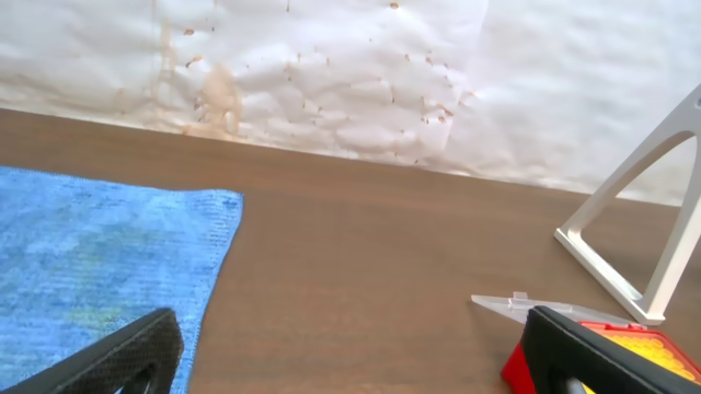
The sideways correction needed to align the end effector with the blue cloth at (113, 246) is 23 centimetres left.
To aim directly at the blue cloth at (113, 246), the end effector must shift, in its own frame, down.
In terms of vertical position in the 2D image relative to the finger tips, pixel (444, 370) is further down.
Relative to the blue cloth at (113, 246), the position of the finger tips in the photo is lower.
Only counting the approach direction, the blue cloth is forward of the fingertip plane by 19 centimetres.
